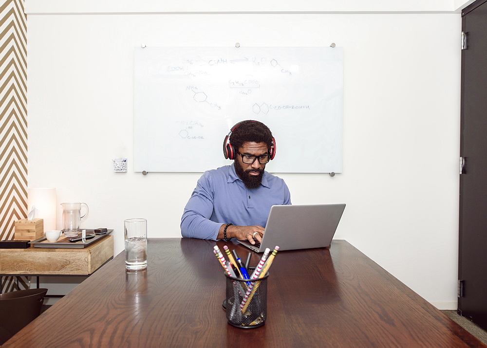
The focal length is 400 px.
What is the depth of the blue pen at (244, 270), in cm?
101.3
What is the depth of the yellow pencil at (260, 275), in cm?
94.7
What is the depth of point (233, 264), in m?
1.006
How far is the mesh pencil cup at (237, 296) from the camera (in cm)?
91.0
